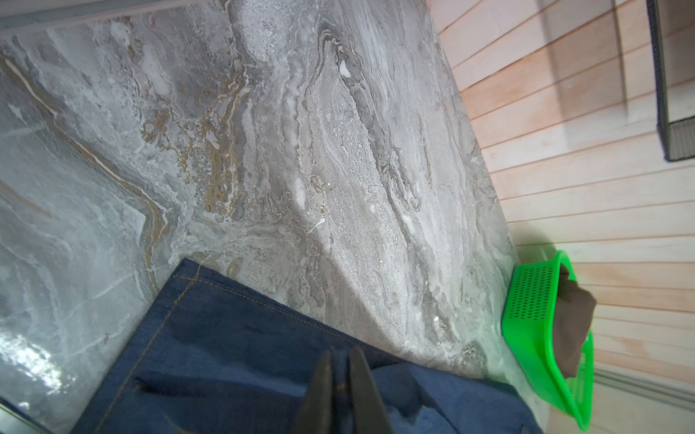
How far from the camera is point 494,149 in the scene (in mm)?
575

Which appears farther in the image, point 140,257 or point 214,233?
point 214,233

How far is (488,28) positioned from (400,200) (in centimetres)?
37.3

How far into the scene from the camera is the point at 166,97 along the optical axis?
8.09 inches

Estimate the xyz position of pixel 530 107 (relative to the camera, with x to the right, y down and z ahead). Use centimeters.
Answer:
(38.6, -22.1, 49.2)

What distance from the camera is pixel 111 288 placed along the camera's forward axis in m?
0.176

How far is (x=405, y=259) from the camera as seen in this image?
1.222 feet

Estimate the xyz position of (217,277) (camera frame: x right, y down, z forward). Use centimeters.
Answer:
(-10.9, 4.4, 21.7)

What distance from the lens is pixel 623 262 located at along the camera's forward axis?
1.826 ft

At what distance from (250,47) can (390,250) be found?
0.937 ft

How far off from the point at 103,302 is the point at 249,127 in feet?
0.585

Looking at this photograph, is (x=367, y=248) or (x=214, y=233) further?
(x=367, y=248)

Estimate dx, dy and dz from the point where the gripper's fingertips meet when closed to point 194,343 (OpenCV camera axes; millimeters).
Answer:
(-119, 41, 107)

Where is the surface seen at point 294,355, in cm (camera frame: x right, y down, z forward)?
(-4.6, 12.4, 24.7)

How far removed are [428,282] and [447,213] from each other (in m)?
0.133

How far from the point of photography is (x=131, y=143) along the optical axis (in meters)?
0.189

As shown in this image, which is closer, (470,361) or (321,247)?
(321,247)

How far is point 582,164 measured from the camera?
0.497 m

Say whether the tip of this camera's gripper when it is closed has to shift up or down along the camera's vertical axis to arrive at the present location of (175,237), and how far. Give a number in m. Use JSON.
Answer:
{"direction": "up", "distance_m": 0.040}

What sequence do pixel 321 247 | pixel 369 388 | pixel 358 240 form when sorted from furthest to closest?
pixel 358 240 → pixel 321 247 → pixel 369 388

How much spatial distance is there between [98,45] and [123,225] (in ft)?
0.422

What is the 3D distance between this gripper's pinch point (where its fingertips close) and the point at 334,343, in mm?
201

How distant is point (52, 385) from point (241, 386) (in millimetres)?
120

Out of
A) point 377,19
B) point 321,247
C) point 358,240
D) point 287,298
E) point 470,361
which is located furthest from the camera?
point 470,361

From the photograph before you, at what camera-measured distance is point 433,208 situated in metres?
0.429

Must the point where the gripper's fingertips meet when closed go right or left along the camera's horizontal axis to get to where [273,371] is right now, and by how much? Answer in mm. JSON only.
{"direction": "left", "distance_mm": 63}

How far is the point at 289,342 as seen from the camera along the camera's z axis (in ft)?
0.809
